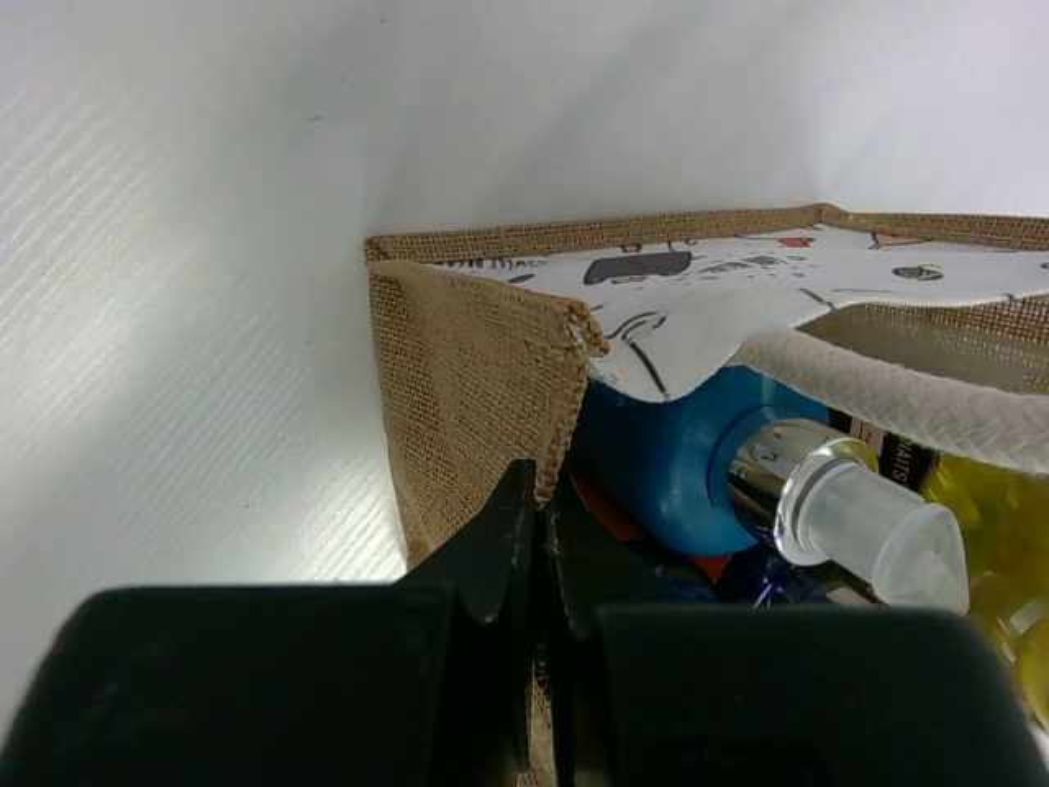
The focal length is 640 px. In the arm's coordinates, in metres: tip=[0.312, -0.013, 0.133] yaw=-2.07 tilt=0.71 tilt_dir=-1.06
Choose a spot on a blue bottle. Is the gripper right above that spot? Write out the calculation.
Blue bottle: pixel (699, 458)
Going straight down, the gripper lands at: (414, 367)
Offset right in the image ≈ 0.027 m
Offset up in the image ≈ 0.009 m (measured in the arm's xy plane; from this camera angle, the point appears below the landing spot)
Image right, in the arm's axes = (cos(yaw), sin(yaw)) = (cos(-2.07), sin(-2.07)) = (-0.479, -0.878)
Image up, in the arm's axes = (-sin(yaw), cos(yaw)) = (0.878, -0.479)
Move = offset right × image right + offset up × image up = 0.027 × (-0.479, -0.878) + 0.009 × (0.878, -0.479) = (-0.005, -0.028) m
Goal = tip + move = (0.312, -0.013) + (-0.005, -0.028) = (0.307, -0.041) m
Length of the move = √((-0.005)² + (-0.028)²) = 0.028 m
Lined up (within 0.02 m)? 0.028 ≥ 0.02, so no
